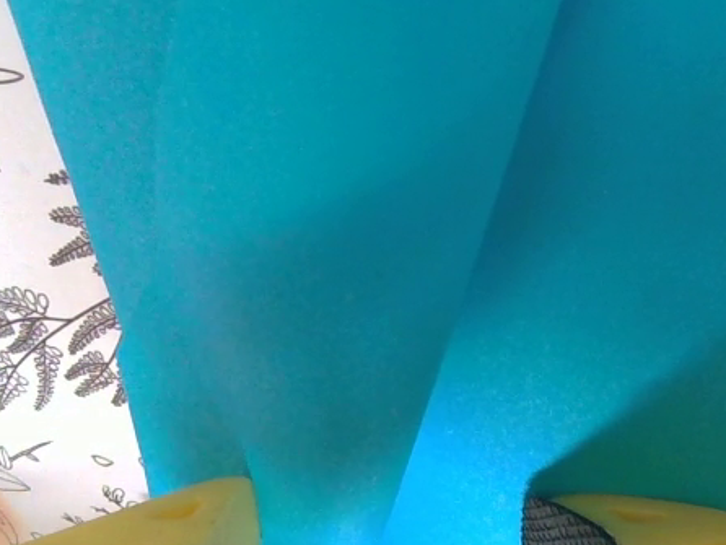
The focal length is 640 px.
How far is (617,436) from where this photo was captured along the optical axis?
75 mm

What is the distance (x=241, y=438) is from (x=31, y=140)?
49 millimetres

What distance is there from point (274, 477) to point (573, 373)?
0.046 metres

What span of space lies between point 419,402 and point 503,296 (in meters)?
0.020

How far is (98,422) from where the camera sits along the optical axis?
0.111 metres

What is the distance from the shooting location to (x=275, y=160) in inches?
2.74

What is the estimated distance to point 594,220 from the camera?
0.208ft

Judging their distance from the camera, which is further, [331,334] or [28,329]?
[28,329]

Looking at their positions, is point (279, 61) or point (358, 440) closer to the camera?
point (279, 61)

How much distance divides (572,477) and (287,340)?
0.041m

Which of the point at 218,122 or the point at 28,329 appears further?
the point at 28,329

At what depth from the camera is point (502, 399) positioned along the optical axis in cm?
7.8

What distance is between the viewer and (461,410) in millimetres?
81

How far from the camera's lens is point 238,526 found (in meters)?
0.083

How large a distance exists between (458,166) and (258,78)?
23mm

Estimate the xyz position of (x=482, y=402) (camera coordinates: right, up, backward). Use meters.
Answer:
(0.015, -0.016, -0.079)

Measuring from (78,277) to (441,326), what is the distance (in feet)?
0.180

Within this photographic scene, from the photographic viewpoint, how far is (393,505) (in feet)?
0.307

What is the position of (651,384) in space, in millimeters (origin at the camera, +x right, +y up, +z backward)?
(33, -13, -71)

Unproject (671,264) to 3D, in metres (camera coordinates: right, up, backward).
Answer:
(0.032, 0.001, -0.063)

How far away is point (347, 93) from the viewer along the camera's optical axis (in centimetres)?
6.4
